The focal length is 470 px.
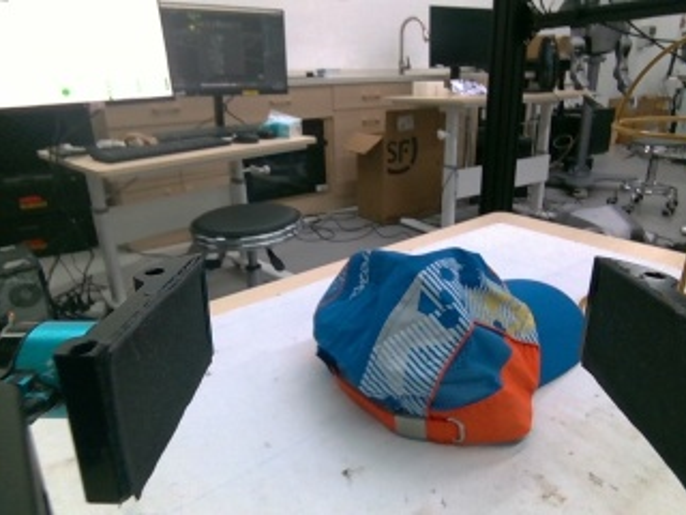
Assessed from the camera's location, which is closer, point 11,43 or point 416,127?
point 11,43

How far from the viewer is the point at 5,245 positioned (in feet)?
7.85

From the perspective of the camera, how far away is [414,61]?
12.124 feet

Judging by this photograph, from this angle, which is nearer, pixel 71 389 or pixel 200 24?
pixel 71 389

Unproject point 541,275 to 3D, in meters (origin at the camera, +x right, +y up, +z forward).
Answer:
(0.230, -0.021, 0.535)

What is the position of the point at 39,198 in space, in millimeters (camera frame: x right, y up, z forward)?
(-1553, 302, 2389)

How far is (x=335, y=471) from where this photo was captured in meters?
0.28

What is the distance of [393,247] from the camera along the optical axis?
67.1 cm

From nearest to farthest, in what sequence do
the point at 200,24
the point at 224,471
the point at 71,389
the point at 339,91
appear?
1. the point at 71,389
2. the point at 224,471
3. the point at 200,24
4. the point at 339,91

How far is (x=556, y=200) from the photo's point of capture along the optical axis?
315.9cm

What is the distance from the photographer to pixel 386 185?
269.2cm

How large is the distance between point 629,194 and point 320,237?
7.166 feet

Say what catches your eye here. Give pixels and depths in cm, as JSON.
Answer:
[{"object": "cap", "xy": [436, 342], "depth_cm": 28.1}]

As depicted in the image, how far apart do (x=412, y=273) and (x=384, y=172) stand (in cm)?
241.9

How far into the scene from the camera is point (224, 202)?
2054 millimetres

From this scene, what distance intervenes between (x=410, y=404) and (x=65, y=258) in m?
2.72

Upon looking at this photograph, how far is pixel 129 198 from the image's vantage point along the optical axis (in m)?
2.40

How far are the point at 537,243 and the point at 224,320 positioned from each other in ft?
1.41
